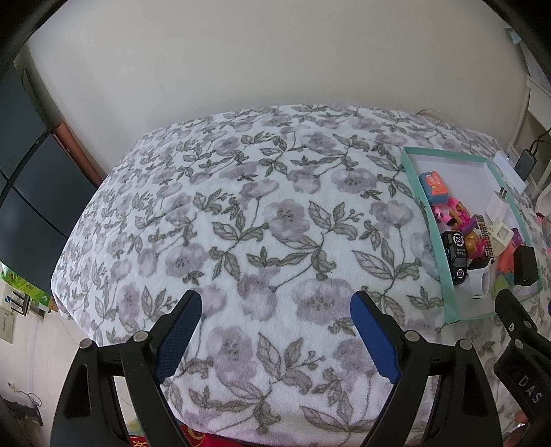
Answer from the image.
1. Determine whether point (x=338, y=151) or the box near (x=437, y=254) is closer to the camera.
the box near (x=437, y=254)
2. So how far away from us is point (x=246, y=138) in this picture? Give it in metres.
0.456 m
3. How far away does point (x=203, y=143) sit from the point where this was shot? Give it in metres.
0.494 m
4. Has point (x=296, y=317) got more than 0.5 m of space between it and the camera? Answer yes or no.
no
